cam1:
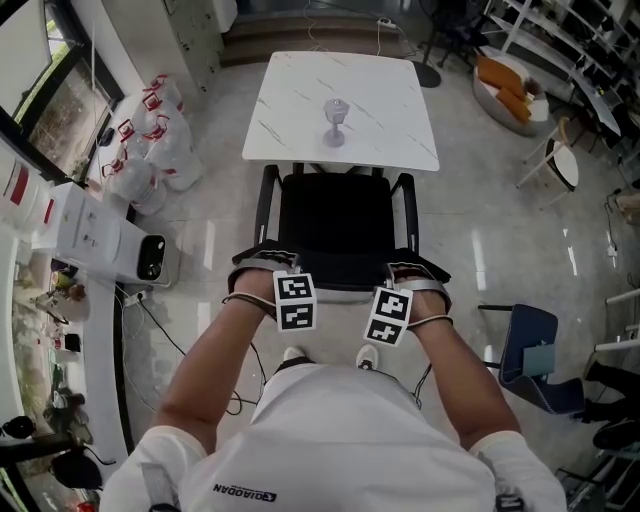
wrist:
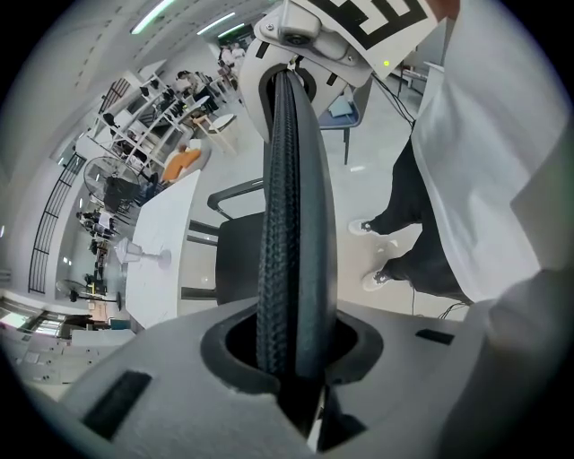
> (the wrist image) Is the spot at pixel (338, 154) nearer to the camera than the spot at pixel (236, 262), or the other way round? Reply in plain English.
Looking at the spot at pixel (236, 262) and the spot at pixel (338, 154), what sits nearer the lens is the spot at pixel (236, 262).
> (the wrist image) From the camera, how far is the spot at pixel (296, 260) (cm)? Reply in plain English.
The range from the camera to the spot at pixel (296, 260) is 7 centimeters.
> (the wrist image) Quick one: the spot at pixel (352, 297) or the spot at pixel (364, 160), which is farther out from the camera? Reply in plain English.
Comparing the spot at pixel (364, 160) with the spot at pixel (352, 297), the object at greater depth is the spot at pixel (364, 160).
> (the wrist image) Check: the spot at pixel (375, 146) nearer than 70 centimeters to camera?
No
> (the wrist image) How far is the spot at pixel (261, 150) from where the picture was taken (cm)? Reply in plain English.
From the lens, the spot at pixel (261, 150) is about 159 centimeters away.
